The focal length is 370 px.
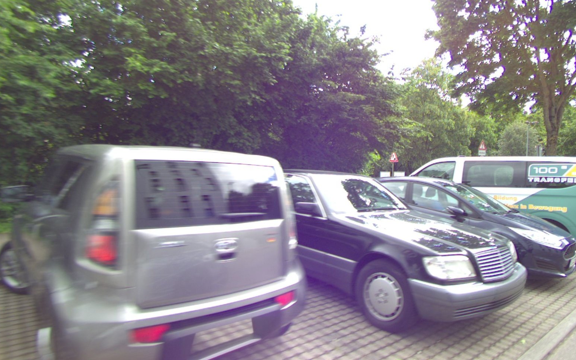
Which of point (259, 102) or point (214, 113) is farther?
point (259, 102)

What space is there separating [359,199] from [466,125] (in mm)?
44273

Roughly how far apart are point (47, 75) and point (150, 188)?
278 inches

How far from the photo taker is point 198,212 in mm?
2795

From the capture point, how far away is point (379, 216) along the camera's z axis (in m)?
4.24

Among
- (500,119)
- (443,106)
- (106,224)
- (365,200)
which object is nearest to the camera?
(106,224)

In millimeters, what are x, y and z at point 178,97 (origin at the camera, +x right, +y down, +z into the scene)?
(-2696, -1952, 9230)

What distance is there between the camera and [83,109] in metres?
9.29

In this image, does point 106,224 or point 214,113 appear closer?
point 106,224

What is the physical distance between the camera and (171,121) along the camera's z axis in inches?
400

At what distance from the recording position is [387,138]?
13.7 meters

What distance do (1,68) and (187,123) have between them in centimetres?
414

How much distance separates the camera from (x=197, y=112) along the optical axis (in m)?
10.00

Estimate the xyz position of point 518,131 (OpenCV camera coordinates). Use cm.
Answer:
(2664, -542, 4143)

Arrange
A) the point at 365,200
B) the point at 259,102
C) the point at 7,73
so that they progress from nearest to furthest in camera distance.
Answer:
1. the point at 365,200
2. the point at 7,73
3. the point at 259,102

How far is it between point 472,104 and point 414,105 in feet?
104

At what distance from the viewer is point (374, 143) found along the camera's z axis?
13.8 metres

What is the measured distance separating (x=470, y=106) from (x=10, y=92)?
13967 millimetres

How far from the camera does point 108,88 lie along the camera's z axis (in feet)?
26.9

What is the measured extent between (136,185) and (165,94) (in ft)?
25.1

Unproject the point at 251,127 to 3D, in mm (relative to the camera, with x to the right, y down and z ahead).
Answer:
(-1132, -1621, 11830)

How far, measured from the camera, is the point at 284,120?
39.0 ft

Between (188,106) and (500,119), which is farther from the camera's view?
(500,119)
